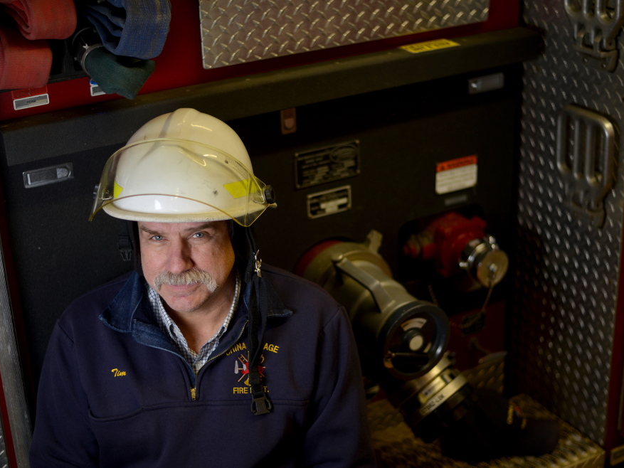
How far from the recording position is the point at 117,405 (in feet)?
7.59

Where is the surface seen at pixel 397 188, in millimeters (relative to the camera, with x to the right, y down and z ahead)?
(311, -167, 3016)

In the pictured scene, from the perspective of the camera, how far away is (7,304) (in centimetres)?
237

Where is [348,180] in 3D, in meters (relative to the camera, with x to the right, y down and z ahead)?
(0.13, -0.19, 2.91)

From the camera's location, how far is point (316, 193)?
9.43 ft

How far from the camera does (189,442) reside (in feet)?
7.60

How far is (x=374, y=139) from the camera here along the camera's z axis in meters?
2.90

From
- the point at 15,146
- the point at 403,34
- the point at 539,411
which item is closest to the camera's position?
the point at 15,146

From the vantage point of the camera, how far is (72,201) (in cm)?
249

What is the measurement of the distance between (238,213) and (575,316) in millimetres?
1518

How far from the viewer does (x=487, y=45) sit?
2.84 metres

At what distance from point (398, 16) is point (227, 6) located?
0.61 meters

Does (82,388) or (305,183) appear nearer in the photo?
(82,388)

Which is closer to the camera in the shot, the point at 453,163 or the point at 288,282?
the point at 288,282

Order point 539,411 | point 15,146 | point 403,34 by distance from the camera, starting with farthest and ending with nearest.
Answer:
point 539,411, point 403,34, point 15,146

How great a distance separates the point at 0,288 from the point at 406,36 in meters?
1.55

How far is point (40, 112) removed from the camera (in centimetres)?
234

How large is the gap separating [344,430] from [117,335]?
72cm

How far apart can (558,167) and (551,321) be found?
2.10ft

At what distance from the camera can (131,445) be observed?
2329 millimetres

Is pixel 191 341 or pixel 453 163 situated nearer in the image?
pixel 191 341

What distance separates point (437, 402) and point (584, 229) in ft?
2.69

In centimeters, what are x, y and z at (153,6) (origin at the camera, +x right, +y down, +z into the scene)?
(-41, -59, 212)
